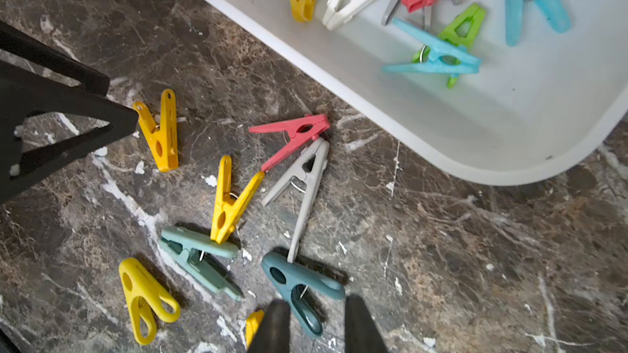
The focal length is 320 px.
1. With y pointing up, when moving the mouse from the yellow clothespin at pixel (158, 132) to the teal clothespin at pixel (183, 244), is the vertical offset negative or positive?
Negative
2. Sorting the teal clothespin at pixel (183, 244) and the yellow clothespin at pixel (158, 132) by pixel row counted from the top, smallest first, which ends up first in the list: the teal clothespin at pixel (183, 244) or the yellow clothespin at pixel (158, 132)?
The yellow clothespin
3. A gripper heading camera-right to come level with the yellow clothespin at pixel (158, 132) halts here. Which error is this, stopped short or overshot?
Overshot
